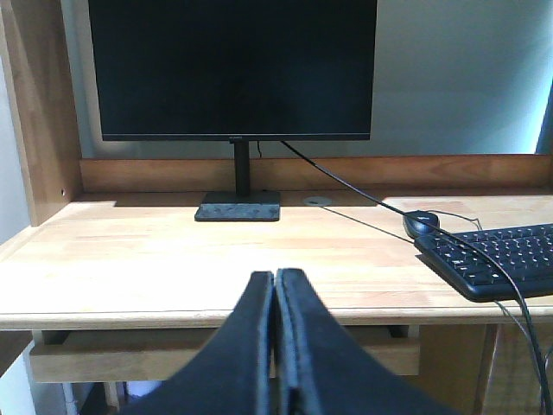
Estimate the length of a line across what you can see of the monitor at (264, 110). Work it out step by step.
Actual span ≈ 53.9 cm
Endpoints: (99, 110), (371, 110)
Span in the image = 371 - 99 = 272 px
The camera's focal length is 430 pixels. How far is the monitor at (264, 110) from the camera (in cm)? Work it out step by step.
Distance = focal length * actual span / span in the image = 430 * 53.9 / 272 = 85.2 cm
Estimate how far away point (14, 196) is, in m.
0.843
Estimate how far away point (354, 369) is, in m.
0.070
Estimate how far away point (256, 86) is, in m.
0.850
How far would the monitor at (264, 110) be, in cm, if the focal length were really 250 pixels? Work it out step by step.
Distance = focal length * actual span / span in the image = 250 * 53.9 / 272 = 49.5 cm
